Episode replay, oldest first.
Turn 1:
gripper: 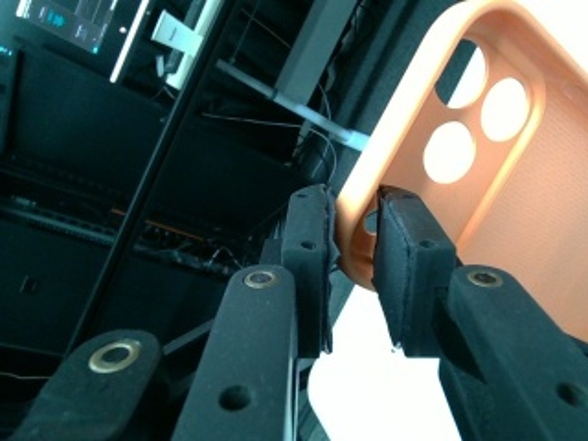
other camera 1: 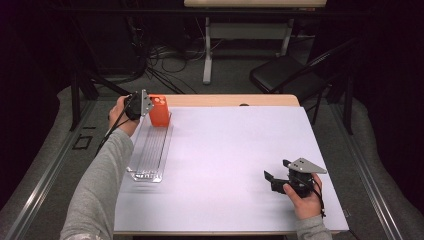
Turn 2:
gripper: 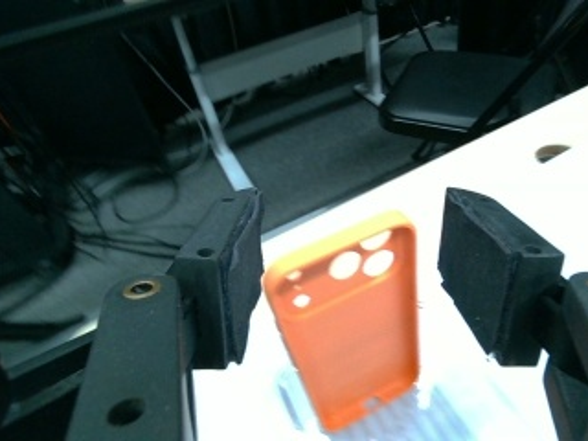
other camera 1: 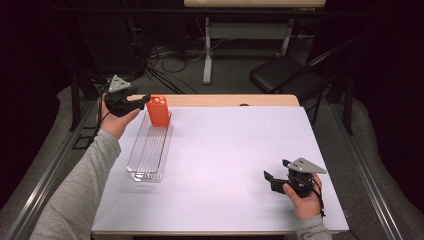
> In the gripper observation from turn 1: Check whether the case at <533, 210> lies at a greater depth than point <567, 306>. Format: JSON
{"estimate": false}
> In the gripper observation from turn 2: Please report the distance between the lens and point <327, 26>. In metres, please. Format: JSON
{"estimate_m": 1.57}
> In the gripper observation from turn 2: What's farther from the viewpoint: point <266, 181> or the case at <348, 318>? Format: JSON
{"estimate": "point <266, 181>"}
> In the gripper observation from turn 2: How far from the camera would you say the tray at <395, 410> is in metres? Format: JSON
{"estimate_m": 0.26}
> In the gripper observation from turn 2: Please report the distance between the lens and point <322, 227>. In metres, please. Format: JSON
{"estimate_m": 0.43}
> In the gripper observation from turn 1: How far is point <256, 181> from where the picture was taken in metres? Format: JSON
{"estimate_m": 1.62}
